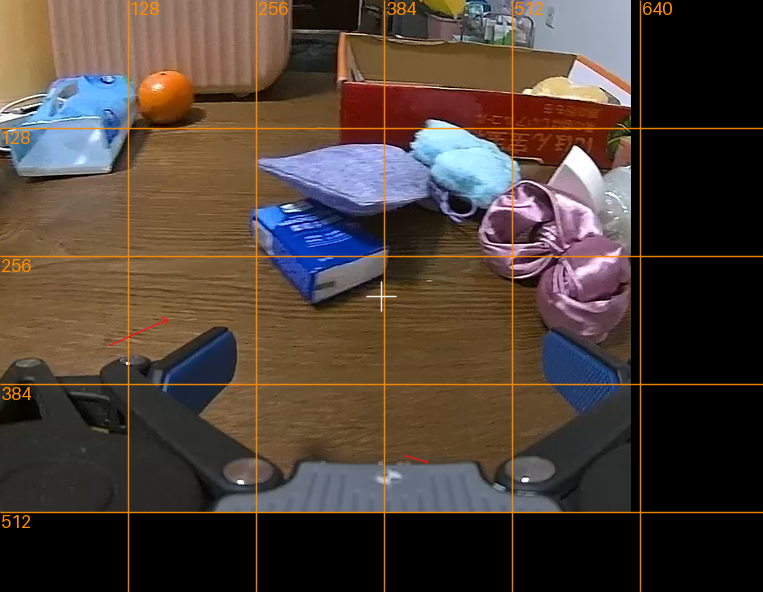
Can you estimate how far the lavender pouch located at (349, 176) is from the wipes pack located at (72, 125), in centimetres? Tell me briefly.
Approximately 27.3 centimeters.
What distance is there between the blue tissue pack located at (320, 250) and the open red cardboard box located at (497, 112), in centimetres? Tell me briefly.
About 22.9 centimeters apart.
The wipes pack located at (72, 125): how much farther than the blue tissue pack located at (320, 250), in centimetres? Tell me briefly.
Roughly 10.9 centimeters.
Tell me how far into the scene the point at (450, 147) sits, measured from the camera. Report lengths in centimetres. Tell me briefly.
Maybe 33.6 centimeters.
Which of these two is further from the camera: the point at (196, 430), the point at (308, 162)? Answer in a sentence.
The point at (308, 162) is farther.
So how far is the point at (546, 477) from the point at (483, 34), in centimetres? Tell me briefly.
About 218.2 centimeters, straight-line.
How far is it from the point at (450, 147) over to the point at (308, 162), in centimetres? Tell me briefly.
approx 11.8 centimeters
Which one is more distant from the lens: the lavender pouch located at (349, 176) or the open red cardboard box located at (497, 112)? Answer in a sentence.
The open red cardboard box is further away.
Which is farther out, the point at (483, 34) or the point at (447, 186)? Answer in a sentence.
The point at (483, 34) lies farther out.
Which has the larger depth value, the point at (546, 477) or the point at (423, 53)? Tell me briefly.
Probably the point at (423, 53).
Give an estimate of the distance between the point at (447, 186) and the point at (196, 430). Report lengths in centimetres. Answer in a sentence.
They're about 28.6 centimeters apart.
